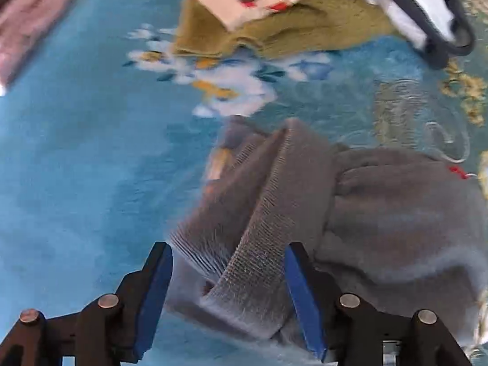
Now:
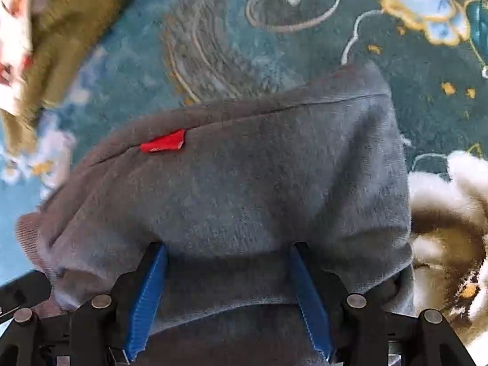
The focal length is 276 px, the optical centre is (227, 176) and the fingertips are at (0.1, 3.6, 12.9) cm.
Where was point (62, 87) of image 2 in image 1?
[281, 52]
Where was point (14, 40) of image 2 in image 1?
out of view
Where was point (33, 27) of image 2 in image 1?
out of view
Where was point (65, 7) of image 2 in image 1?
[330, 8]
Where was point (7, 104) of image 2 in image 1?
[228, 15]
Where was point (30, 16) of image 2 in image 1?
out of view
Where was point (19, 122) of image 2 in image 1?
[224, 38]
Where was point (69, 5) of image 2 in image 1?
[334, 10]
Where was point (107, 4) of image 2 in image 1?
[351, 37]
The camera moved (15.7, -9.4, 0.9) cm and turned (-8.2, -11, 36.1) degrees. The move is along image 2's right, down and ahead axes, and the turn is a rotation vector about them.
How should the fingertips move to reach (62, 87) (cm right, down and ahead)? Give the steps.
Match in image 1: (281, 52)
Lens distortion: too large to triangulate
Depth ≈ 21.0 cm
Right of the camera ≈ -15.1 cm
Down from the camera ≈ -8.2 cm
Offset = (right, down, depth) − fingertips = (-15.1, -8.2, 21.0) − (0.1, 3.6, 12.9) = (-15.2, -11.8, 8.1) cm
Would closing now pinch that exact spot? no
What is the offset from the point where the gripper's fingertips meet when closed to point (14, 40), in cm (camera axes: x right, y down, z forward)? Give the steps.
Match in image 1: out of view, so can't triangulate
Depth ≈ 17.0 cm
Right of the camera ≈ -19.3 cm
Down from the camera ≈ -12.3 cm
Offset = (right, down, depth) − fingertips = (-19.3, -12.3, 17.0) − (0.1, 3.6, 12.9) = (-19.4, -15.9, 4.1) cm
Would closing now pinch that exact spot? no
